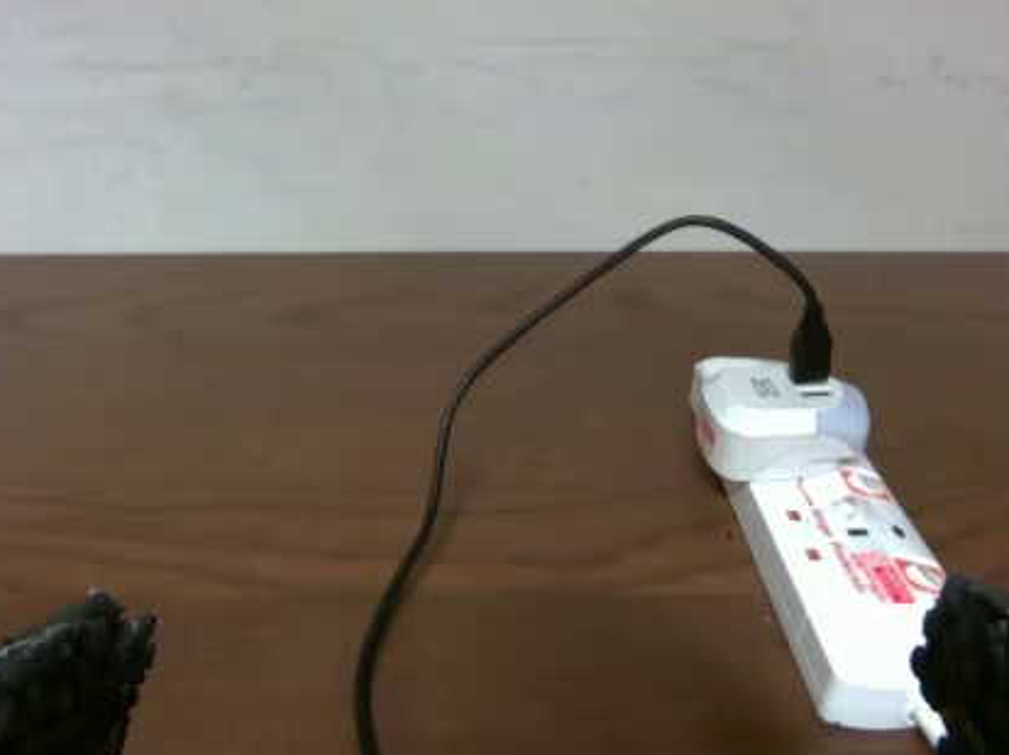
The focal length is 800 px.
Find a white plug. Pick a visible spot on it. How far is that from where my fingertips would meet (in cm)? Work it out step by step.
Where the fingertips would meet: pixel (506, 666), depth ~ 9.5 cm
White plug: pixel (848, 565), depth ~ 29.8 cm
Ahead = object depth - fingertip depth = 29.8 - 9.5 = 20.3 cm
Right of the fingertips ~ 12.9 cm
Down from the fingertips ~ 3.7 cm
Straight-line distance = sqrt(ahead**2 + right**2 + down**2) = sqrt(20.3**2 + 12.9**2 + 3.7**2) = 24.3 cm
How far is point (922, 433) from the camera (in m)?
0.419
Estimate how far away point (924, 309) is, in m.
0.545
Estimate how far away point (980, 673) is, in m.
0.084
